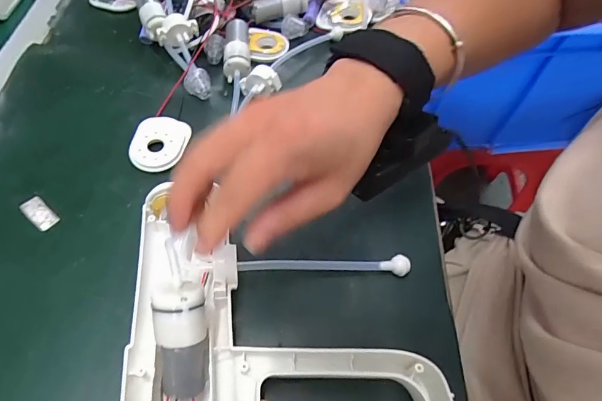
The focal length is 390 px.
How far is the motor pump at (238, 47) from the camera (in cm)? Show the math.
Edge pixels: (233, 19), (233, 82)
Physical span ≈ 6.4 cm
Span in pixels = 82 − 19 = 63 px
Depth = focal length × physical span / span in pixels = 390 × 6.4 / 63 = 39.6 cm
